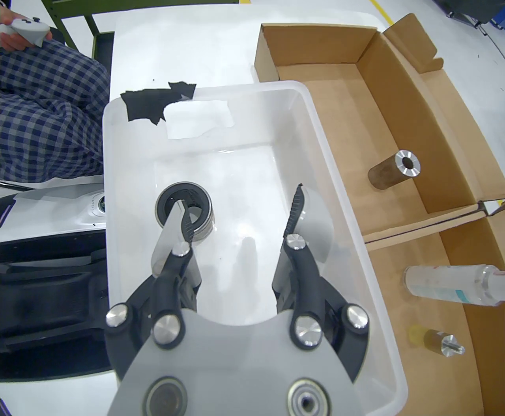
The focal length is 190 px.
[request] pos of the metal cylinder relative to cam, x right, y down, z forward, in cm
[reply] (19.4, -4.0, 23.0)
[request] With axes x right, y down, z forward, give the vector in cm that goes from the camera to the white paper label.
[reply] (-7.2, -12.7, 28.6)
